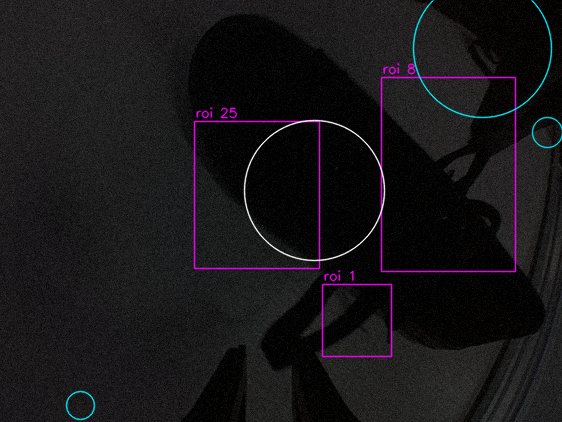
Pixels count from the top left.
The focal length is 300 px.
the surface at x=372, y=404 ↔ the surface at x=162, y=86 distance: 23.1 centimetres.
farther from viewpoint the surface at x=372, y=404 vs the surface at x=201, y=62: The surface at x=372, y=404.
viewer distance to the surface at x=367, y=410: 14.9 centimetres.
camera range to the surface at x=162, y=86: 15.6 centimetres.
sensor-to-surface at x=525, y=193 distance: 25.4 centimetres.
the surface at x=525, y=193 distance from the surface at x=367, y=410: 28.5 centimetres.
